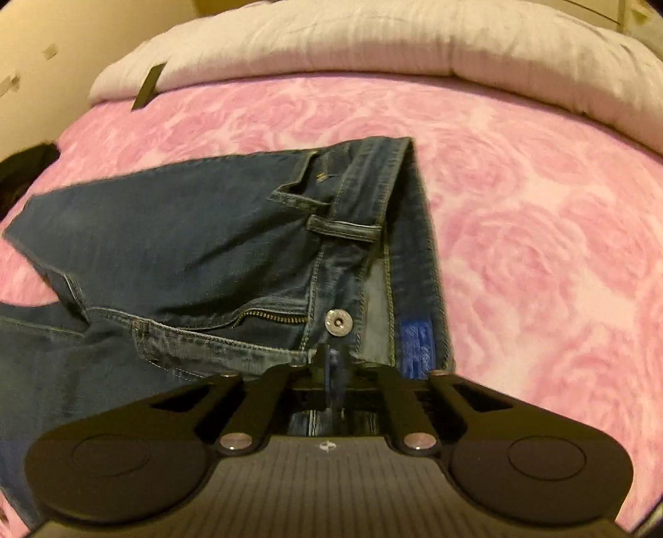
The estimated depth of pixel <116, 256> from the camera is two hundred sixty-seven millimetres.
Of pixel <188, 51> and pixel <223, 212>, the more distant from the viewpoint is pixel <188, 51>.
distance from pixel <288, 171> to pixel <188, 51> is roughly six hundred forty-two millimetres
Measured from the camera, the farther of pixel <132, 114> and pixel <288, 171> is pixel <132, 114>.
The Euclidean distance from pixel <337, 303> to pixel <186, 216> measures one hundred eighty-one millimetres.
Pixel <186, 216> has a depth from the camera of two hundred seventy-nine millimetres.
